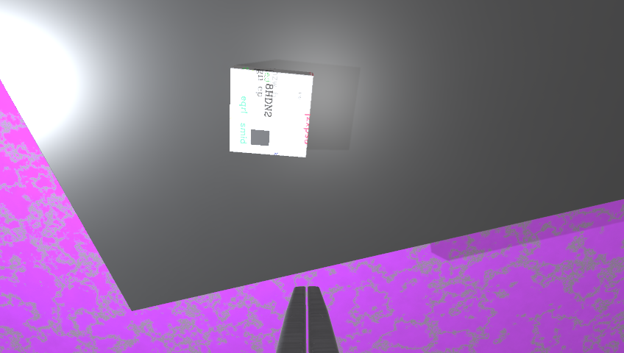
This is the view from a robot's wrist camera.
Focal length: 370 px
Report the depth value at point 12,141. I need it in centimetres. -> 126.2 cm
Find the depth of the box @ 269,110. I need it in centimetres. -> 41.4 cm
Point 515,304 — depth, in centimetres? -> 161.0 cm
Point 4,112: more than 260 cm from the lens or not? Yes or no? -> no
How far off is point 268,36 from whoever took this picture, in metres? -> 0.413 m
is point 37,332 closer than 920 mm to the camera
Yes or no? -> no
